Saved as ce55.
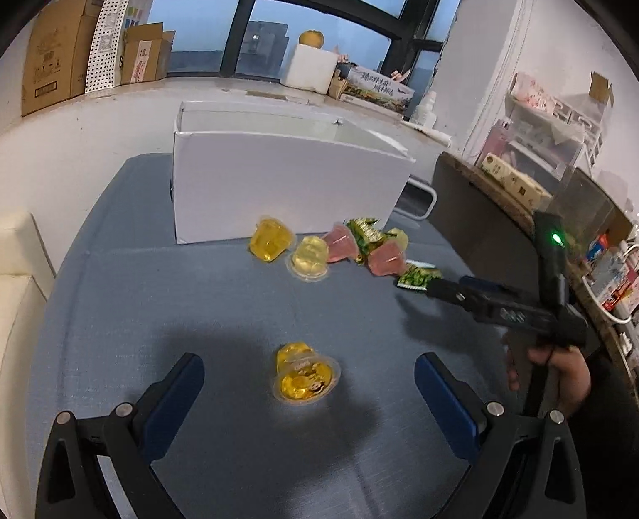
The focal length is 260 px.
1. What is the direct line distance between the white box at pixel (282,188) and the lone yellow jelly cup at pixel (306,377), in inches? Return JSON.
{"answer_in": 7.0}
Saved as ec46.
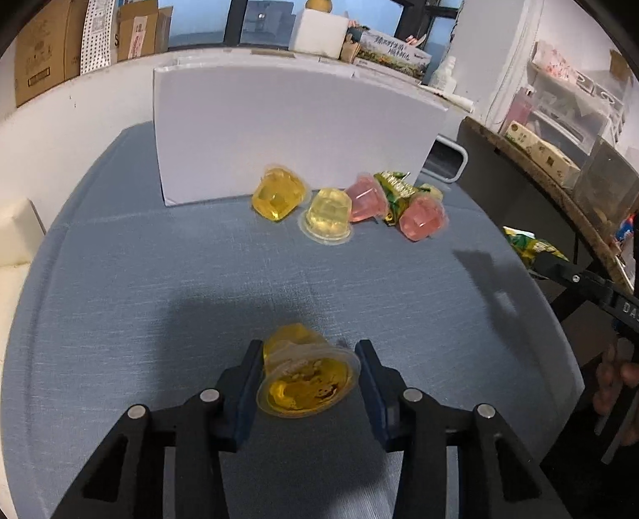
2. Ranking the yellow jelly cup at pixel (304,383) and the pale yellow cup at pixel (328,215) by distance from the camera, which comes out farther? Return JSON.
{"answer": "pale yellow cup"}
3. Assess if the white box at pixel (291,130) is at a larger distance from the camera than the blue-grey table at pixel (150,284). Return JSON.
{"answer": true}
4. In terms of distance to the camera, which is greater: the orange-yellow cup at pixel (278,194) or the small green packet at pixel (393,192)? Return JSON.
{"answer": "small green packet"}
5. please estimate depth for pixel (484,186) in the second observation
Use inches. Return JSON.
{"answer_in": 32.9}
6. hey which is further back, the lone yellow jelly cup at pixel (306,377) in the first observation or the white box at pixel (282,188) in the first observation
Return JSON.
{"answer": "white box"}
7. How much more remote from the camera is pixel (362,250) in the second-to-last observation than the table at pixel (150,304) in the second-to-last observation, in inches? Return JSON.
{"answer_in": 4.8}
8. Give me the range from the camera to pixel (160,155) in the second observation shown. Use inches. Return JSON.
{"answer_in": 6.0}
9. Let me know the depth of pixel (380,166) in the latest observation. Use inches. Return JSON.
{"answer_in": 10.1}
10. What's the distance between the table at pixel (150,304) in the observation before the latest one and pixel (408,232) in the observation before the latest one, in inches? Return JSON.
{"answer_in": 14.6}
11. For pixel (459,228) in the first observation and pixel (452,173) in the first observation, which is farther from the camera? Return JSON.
{"answer": "pixel (459,228) in the first observation"}
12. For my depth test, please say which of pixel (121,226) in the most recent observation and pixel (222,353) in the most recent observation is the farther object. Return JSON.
{"answer": "pixel (121,226) in the most recent observation"}
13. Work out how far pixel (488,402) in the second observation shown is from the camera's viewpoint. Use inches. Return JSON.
{"answer_in": 5.2}
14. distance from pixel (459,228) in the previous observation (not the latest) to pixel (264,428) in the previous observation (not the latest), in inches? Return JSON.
{"answer_in": 44.9}
